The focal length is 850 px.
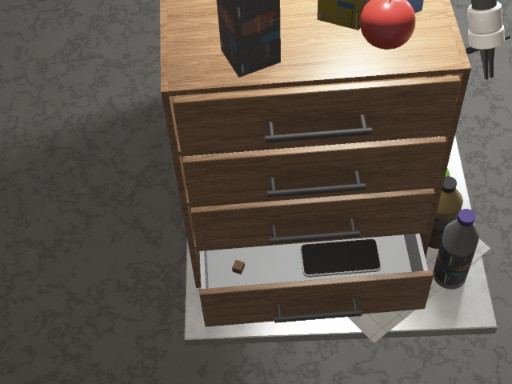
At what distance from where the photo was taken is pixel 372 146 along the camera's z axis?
4.399 ft

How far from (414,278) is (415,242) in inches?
4.12

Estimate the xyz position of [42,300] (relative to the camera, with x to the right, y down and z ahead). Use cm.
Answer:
(-68.1, 34.5, 269.6)

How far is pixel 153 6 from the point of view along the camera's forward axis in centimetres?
350.7

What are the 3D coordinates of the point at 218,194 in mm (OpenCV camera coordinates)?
(-63, 5, 1409)

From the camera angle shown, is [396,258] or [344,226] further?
[396,258]

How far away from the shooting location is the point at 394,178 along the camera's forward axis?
1408 mm

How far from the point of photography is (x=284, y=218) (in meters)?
1.478

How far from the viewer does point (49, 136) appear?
10.187ft

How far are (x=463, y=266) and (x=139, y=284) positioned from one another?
1.378 metres

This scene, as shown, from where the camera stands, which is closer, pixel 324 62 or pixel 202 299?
pixel 324 62

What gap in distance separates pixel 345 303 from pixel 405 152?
354 mm

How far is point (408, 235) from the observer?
1666mm

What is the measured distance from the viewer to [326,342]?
8.455 ft

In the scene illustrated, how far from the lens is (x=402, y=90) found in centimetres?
123.8

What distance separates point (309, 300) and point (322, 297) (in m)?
0.026

